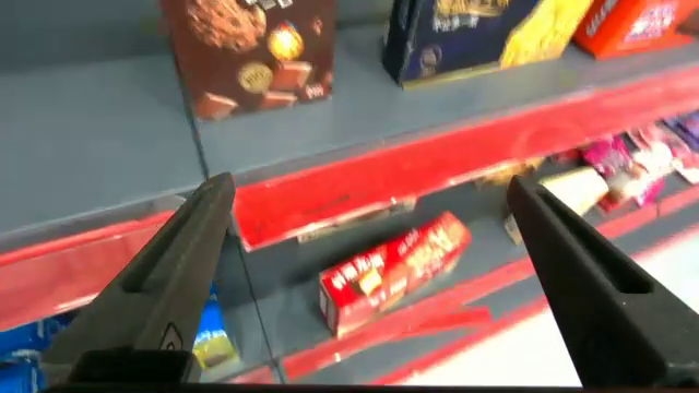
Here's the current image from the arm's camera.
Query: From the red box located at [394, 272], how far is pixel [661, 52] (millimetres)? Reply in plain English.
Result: Between the red box located at [394, 272] and pixel [661, 52], the distance is 348mm.
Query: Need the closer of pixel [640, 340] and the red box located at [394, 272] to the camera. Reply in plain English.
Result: Of pixel [640, 340] and the red box located at [394, 272], nearest the camera position is pixel [640, 340].
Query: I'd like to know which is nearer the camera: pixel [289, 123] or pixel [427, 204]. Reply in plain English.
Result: When pixel [289, 123] and pixel [427, 204] are compared by distance to the camera, the closer is pixel [289, 123].
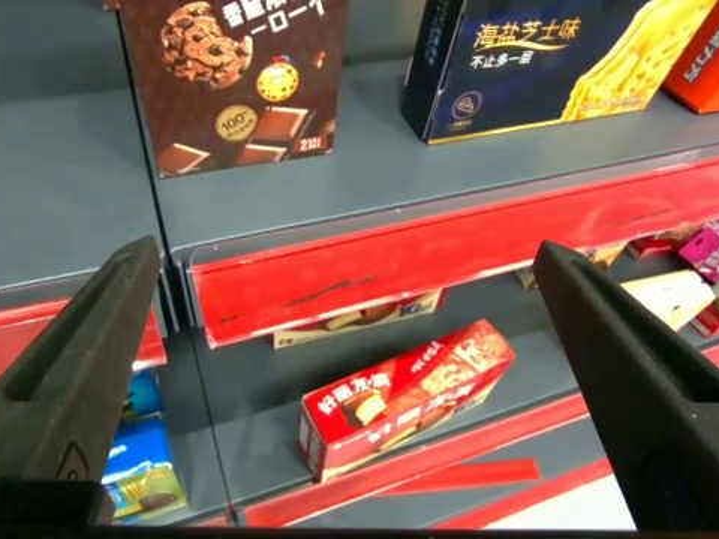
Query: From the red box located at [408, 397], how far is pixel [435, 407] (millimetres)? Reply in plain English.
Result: Between the red box located at [408, 397] and pixel [435, 407], the distance is 41mm.
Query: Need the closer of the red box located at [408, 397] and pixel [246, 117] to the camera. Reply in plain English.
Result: Of the red box located at [408, 397] and pixel [246, 117], nearest the camera position is pixel [246, 117].
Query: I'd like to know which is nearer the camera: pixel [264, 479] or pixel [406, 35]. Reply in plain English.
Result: When pixel [264, 479] and pixel [406, 35] are compared by distance to the camera, the closer is pixel [406, 35].
